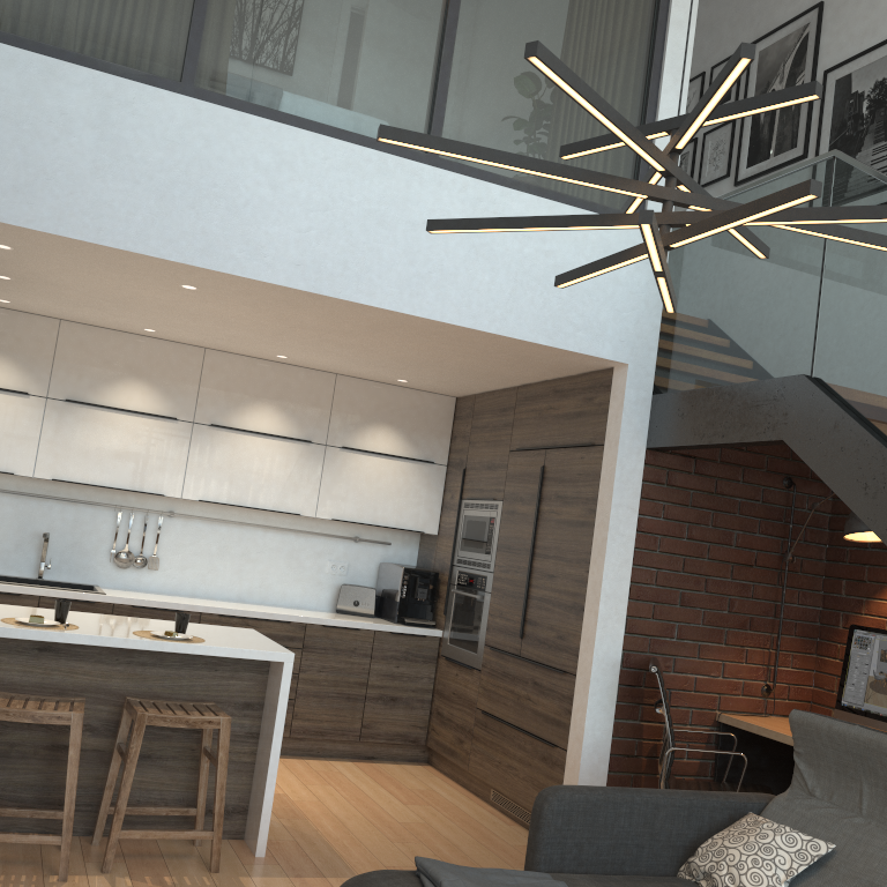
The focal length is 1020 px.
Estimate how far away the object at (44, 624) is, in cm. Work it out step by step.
Opposite edges: (1, 618), (77, 627)
Physical size ≈ 31.6 cm
Size in the image = √((77 - 1)² + (627 - 618)²) = 77 px
Depth = focal length · physical size / size in the image = 1020 · 31.6 / 77 = 418.6 cm
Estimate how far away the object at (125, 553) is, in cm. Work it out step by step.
Opposite edges: (133, 510), (133, 566)
Physical size ≈ 35.1 cm
Size in the image = 566 - 510 = 56 px
Depth = focal length · physical size / size in the image = 1020 · 35.1 / 56 = 639.3 cm
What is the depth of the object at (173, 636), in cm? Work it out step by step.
Opposite edges: (150, 633), (192, 638)
Physical size ≈ 17.9 cm
Size in the image = √((192 - 150)² + (638 - 633)²) = 42 px
Depth = focal length · physical size / size in the image = 1020 · 17.9 / 42 = 434.7 cm
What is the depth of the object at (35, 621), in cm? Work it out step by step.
Opposite edges: (15, 618), (61, 625)
Physical size ≈ 18.9 cm
Size in the image = √((61 - 15)² + (625 - 618)²) = 47 px
Depth = focal length · physical size / size in the image = 1020 · 18.9 / 47 = 410.2 cm
